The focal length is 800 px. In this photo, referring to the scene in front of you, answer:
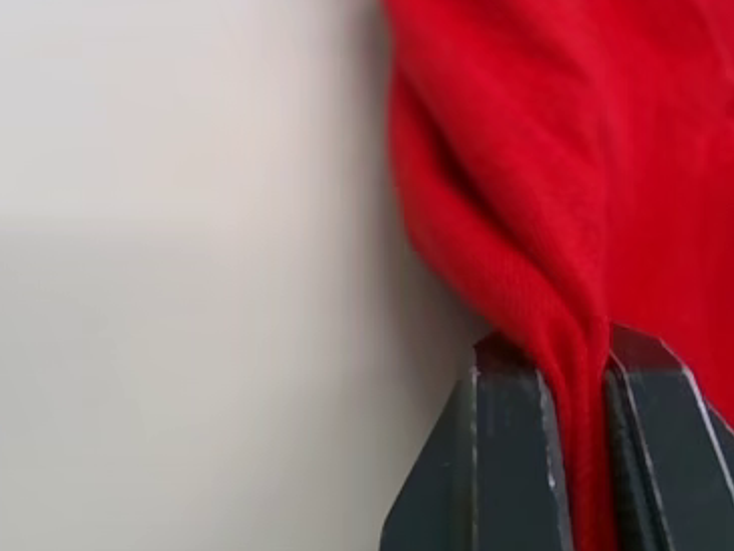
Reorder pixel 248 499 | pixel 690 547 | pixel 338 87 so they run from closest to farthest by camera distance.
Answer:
pixel 690 547 < pixel 248 499 < pixel 338 87

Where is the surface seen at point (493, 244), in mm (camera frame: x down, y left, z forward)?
(-4, -15, 90)

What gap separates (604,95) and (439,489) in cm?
8.6

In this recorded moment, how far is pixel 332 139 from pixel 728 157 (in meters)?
0.070

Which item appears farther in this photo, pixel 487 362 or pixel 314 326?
pixel 314 326

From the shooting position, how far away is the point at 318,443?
0.096m

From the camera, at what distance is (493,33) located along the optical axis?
12.5 centimetres

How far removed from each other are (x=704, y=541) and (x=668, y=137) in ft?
0.310

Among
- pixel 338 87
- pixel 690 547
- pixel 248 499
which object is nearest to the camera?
pixel 690 547

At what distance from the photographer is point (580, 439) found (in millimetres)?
72

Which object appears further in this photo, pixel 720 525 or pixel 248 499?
pixel 248 499

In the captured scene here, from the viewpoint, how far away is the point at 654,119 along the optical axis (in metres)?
0.139

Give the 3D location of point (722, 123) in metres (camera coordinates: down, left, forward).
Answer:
(-0.029, -0.067, 0.143)

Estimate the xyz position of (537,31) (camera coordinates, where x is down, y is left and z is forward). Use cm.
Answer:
(-3.9, -2.7, 12.3)

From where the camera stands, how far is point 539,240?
0.087 m

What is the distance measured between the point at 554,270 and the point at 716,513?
0.106 ft

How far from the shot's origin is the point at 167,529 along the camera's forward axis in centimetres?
8.8

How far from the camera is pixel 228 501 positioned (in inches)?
3.58

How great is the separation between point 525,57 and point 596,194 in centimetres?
3.0

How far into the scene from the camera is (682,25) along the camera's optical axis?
0.164 meters

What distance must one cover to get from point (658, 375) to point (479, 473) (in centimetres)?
2.1

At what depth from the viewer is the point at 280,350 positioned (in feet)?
0.340

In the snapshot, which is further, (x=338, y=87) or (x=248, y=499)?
(x=338, y=87)
